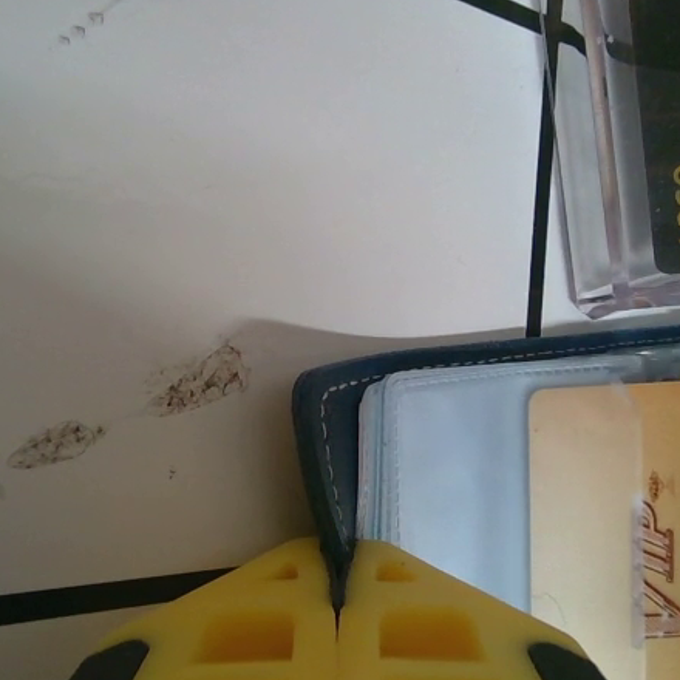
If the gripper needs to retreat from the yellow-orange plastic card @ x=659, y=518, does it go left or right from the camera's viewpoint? Left.
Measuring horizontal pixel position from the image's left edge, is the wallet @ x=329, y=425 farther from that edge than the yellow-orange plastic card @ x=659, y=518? No.
